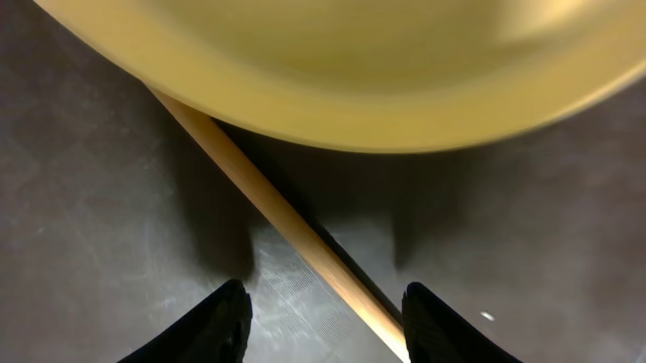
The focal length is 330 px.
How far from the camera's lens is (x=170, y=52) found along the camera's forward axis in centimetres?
7.9

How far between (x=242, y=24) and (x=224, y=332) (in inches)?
2.97

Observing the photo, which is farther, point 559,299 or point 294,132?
point 559,299

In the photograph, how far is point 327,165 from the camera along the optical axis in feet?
0.314

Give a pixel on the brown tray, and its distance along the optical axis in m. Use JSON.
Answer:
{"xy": [101, 202], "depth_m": 0.093}

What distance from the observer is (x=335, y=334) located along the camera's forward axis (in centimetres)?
11.4

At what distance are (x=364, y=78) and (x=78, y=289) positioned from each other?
0.351 ft

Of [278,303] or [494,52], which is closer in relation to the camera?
[494,52]

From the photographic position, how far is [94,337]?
10.6 centimetres

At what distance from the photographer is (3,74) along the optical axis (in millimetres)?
81

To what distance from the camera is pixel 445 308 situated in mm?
76

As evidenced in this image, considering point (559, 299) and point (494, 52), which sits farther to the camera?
point (559, 299)

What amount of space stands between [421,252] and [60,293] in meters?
0.114

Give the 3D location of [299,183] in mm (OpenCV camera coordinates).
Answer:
(-8, 0, 97)

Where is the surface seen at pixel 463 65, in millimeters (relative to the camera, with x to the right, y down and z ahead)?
(37, -31, 87)

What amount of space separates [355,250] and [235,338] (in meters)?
0.043

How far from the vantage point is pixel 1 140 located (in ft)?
0.279

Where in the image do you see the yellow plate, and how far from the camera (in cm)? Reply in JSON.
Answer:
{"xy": [384, 62], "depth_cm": 8.6}

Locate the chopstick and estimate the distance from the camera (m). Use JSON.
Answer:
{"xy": [293, 231], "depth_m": 0.100}

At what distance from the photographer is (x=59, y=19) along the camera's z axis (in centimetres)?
7.6
